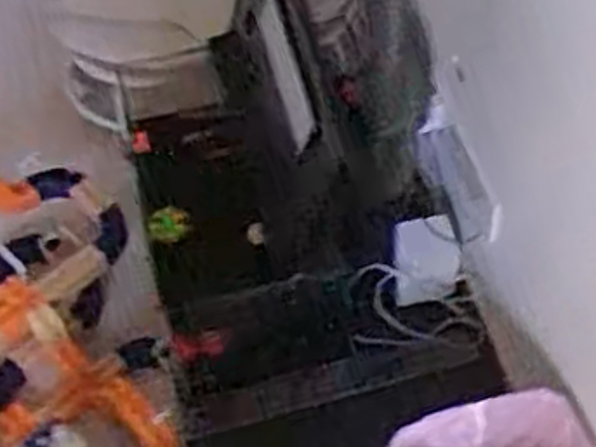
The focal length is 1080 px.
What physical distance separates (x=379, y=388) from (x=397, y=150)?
1.115ft

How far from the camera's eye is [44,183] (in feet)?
5.760

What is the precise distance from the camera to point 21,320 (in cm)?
167.6

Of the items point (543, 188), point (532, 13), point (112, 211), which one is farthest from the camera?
point (112, 211)

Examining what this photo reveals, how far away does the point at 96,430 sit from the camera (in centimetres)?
158.7

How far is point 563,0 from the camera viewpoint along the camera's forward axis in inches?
53.21

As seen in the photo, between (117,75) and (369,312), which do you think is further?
(117,75)

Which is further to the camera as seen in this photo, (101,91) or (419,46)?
(101,91)

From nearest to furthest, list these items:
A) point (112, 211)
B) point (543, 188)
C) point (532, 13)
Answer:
point (532, 13) < point (543, 188) < point (112, 211)

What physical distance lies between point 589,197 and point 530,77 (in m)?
0.199

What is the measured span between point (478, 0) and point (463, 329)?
47.0 centimetres

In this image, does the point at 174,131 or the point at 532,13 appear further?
the point at 174,131

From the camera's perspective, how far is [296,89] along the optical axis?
64.08 inches

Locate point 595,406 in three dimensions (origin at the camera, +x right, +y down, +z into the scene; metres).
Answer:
(0.450, 0.277, 1.617)

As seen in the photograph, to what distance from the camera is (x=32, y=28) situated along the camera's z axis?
1787mm

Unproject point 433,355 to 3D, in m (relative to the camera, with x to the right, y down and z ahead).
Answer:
(0.195, 0.187, 1.549)

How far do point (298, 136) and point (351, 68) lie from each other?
0.129 metres

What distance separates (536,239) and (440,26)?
34.9 centimetres

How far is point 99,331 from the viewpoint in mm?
1663

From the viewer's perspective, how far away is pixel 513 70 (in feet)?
4.741

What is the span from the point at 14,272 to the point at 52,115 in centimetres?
35.6

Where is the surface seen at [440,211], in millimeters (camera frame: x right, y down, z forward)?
(208, -18, 1566)

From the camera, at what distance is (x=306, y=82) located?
162.7 cm
